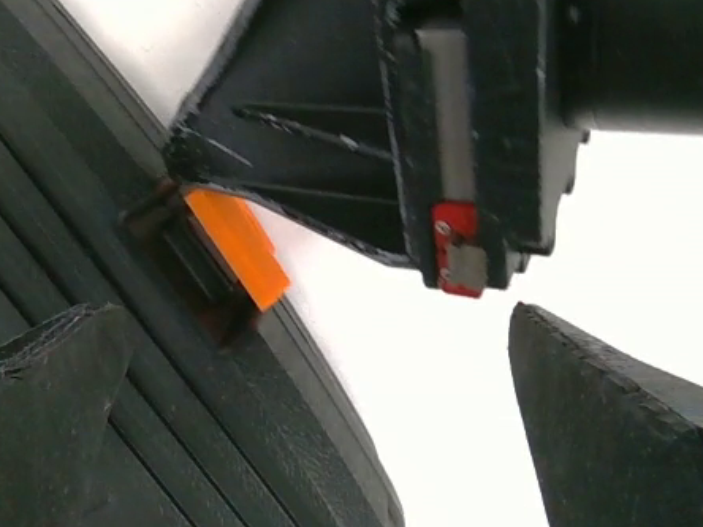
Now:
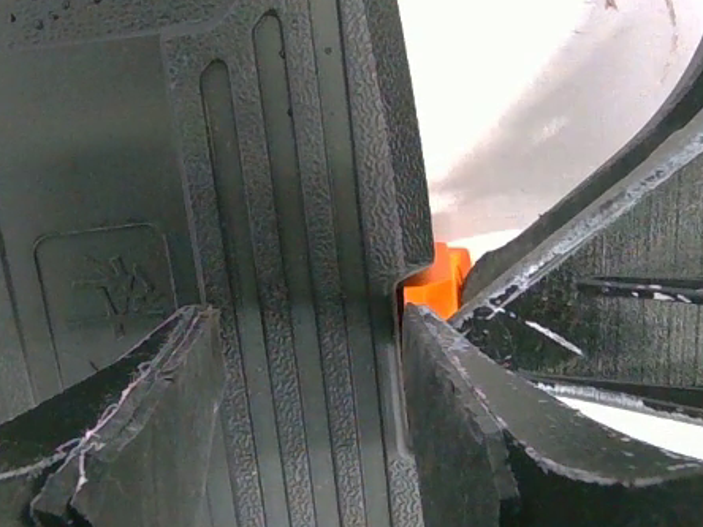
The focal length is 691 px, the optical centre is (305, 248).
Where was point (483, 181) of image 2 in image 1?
hidden
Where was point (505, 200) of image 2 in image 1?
hidden
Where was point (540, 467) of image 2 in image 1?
on the gripper
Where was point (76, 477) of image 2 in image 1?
on the gripper
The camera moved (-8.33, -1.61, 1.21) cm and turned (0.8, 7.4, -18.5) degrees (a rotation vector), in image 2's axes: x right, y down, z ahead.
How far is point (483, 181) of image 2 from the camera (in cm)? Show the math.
Same point in image 1: hidden, so can't triangulate
Depth by eye ≈ 22.5 cm
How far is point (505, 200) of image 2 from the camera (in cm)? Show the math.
Same point in image 1: hidden, so can't triangulate
Depth by eye ≈ 22.7 cm
